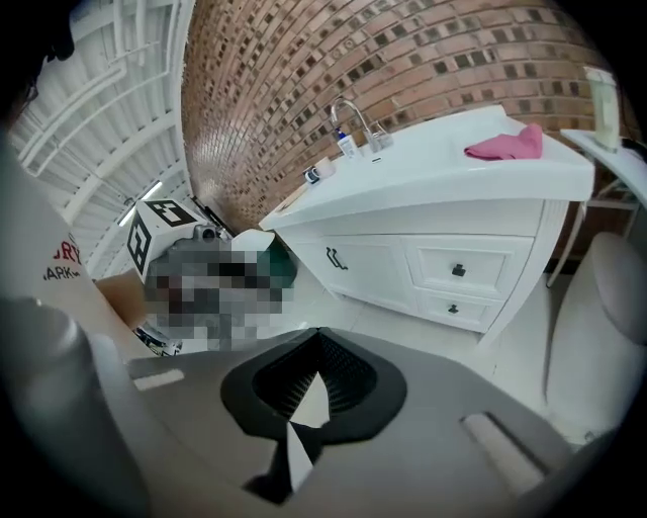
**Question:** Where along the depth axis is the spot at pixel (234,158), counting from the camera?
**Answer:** about 1.48 meters

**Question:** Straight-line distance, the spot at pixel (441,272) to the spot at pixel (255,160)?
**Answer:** about 1.69 meters

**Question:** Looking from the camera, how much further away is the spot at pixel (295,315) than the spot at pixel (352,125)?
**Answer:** about 0.53 meters

